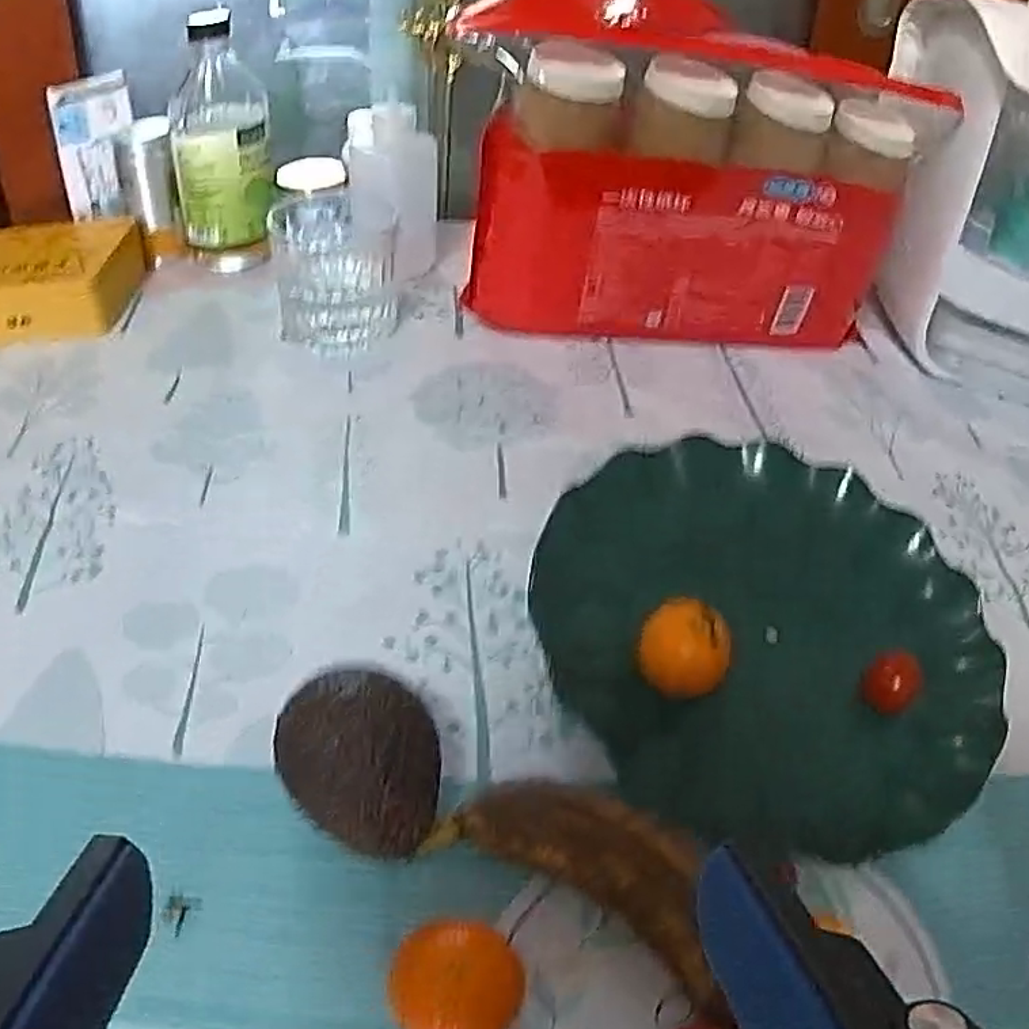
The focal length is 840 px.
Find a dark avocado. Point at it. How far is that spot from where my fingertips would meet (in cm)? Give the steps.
Where the fingertips would meet: pixel (413, 848), depth: about 13.1 cm
Dark avocado: pixel (359, 759), depth: about 28.3 cm
Ahead = object depth - fingertip depth = 28.3 - 13.1 = 15.2 cm
Right of the fingertips: about -1.9 cm
Down from the fingertips: about 0.9 cm
Distance = sqrt(ahead^2 + right^2 + down^2) = sqrt(15.2^2 + (-1.9)^2 + 0.9^2) = 15.3 cm
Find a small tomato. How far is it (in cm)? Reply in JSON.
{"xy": [891, 679], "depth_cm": 33.6}
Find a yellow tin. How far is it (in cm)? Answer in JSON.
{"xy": [19, 283], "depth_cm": 50.2}
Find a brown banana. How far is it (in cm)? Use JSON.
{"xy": [583, 845], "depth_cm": 28.6}
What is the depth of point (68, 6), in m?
0.49
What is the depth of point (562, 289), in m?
0.49
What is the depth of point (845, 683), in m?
0.36
